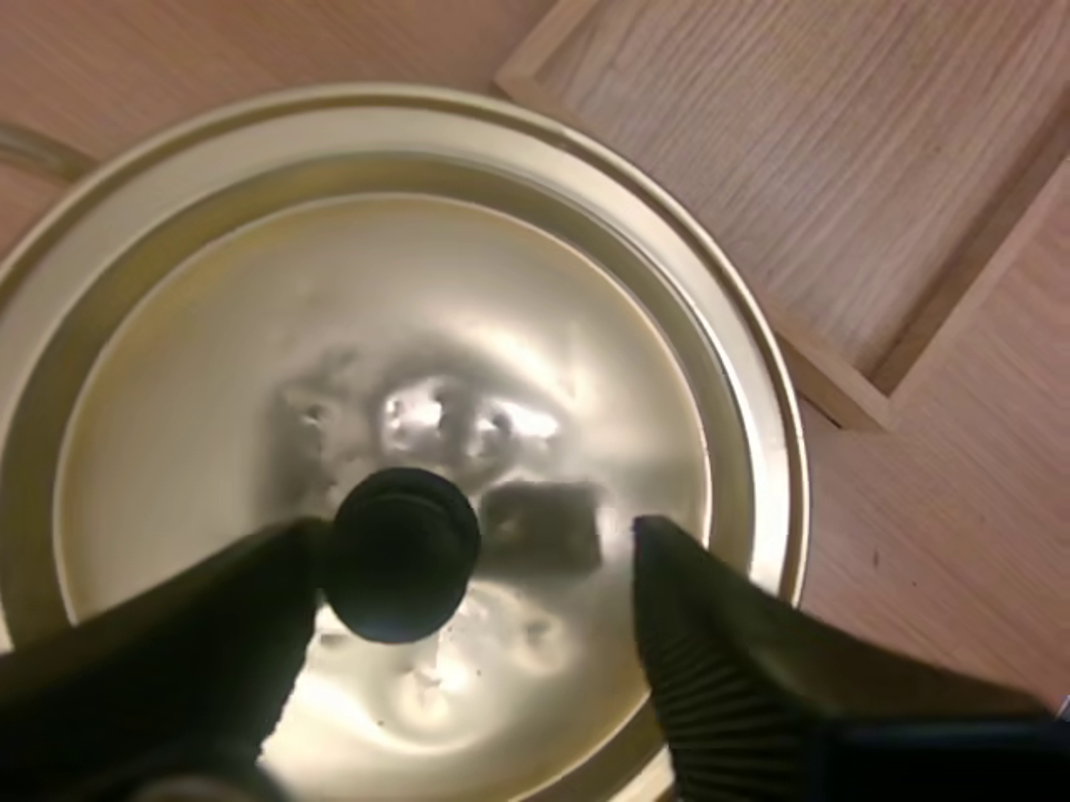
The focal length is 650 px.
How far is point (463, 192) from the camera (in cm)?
13.3
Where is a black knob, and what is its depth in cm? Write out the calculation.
Position in the image: (398, 552)
Endpoints: (367, 639), (430, 473)
Apparent size = √((430 - 367)² + (639 - 473)²) = 178 px
True size ≈ 3.2 cm
Depth = focal length × true size / apparent size = 650 × 3.2 / 178 = 11.7 cm
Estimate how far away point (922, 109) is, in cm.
21.9
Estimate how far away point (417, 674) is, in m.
0.14
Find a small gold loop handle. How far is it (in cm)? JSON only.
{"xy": [27, 149], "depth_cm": 17.7}
